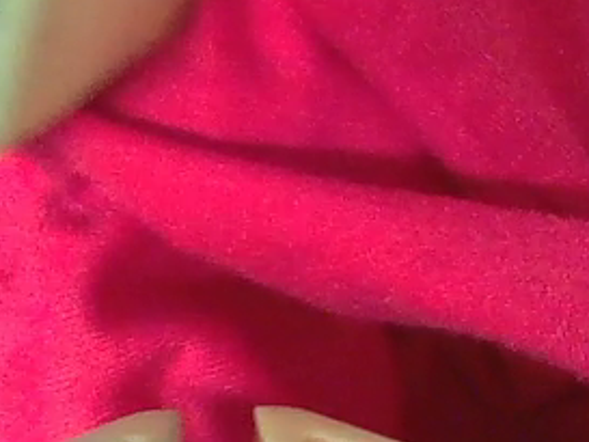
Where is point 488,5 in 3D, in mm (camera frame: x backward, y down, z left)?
(-122, -31, -28)

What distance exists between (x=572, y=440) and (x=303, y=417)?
0.061 m

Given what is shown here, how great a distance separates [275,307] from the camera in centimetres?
12.8

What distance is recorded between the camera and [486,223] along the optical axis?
0.109 m

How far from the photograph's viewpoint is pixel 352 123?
0.119m

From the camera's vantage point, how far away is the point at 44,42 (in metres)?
0.077

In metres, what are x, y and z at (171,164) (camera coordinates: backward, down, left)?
(-0.111, -0.008, 0.016)

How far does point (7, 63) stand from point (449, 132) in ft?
0.216

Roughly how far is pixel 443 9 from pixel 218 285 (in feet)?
0.170

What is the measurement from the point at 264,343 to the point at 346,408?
0.015m

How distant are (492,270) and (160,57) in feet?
0.166

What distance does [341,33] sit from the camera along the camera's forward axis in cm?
11.5

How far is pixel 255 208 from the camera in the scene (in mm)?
110

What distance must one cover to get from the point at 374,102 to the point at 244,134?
1.9 centimetres

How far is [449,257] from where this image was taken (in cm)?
10.6

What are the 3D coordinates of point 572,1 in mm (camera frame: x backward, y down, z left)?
(-134, -35, -43)

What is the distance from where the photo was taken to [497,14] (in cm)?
12.3

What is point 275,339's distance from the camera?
12.5cm
